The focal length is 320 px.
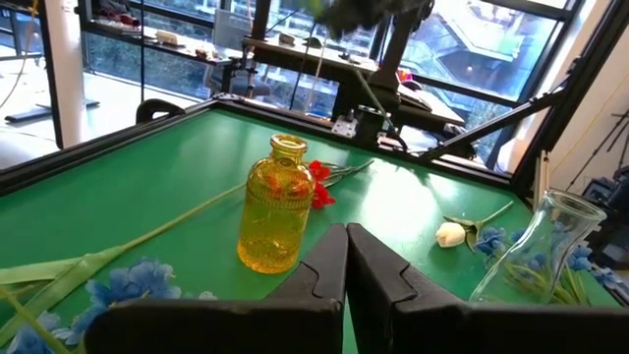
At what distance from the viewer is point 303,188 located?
30.0 cm

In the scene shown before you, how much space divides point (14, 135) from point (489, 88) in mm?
4237

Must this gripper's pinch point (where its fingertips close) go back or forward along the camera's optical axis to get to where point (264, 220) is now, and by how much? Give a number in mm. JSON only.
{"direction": "forward", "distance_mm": 193}

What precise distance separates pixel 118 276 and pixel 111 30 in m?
2.40

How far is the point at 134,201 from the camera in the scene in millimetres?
383

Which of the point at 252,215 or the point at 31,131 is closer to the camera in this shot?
the point at 252,215

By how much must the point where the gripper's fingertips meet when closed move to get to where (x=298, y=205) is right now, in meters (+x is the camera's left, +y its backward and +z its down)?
(0.029, -0.193, 0.004)

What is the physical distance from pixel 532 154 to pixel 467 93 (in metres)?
3.10

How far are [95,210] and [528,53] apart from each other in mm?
4002

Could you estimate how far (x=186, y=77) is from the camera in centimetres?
318.7

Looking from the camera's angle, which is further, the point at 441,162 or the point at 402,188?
the point at 441,162

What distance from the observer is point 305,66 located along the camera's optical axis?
1100mm

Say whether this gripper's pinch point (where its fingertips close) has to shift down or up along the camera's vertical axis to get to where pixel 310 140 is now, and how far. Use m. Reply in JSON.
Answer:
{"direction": "up", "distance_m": 0.113}

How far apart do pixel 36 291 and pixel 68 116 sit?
2358mm

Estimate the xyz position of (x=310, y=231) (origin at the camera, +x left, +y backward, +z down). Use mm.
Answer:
(10, -415, 67)

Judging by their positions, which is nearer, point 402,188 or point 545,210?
point 545,210

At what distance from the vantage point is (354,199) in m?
0.53

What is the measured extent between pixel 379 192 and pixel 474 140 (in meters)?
0.32

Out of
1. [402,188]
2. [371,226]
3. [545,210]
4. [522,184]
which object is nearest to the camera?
[545,210]

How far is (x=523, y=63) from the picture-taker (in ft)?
10.78

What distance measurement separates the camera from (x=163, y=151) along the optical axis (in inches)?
20.17

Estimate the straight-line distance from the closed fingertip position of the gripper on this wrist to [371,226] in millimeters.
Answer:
362

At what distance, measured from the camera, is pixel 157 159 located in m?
0.48

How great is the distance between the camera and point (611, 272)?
49.2 cm

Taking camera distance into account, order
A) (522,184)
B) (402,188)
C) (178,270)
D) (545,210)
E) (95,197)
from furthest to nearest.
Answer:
(522,184), (402,188), (95,197), (178,270), (545,210)

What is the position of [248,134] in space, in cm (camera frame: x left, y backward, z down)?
(14.9, -68.2, -9.8)

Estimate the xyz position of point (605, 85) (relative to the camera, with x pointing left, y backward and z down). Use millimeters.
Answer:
(-2603, -2847, -860)
